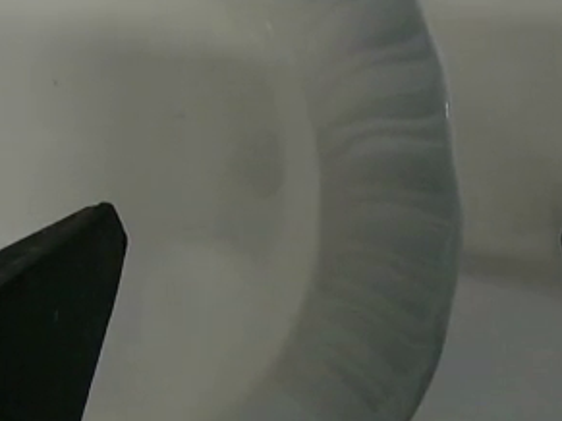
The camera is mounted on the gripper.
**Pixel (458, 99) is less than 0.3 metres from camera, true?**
yes

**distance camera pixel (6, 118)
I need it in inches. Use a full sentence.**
From the lens, pixel (6, 118) is about 7.6 inches away.

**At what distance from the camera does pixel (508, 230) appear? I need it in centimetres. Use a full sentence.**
Pixel (508, 230) lies at roughly 14.9 centimetres from the camera.

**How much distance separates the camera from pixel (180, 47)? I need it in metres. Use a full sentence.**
Relative to the camera, pixel (180, 47) sits at a depth of 0.167 metres.

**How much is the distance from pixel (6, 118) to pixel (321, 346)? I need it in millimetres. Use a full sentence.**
The vector from pixel (6, 118) to pixel (321, 346) has a length of 97 millimetres.

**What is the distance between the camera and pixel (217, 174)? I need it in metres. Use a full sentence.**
From the lens, pixel (217, 174) is about 0.172 metres away.

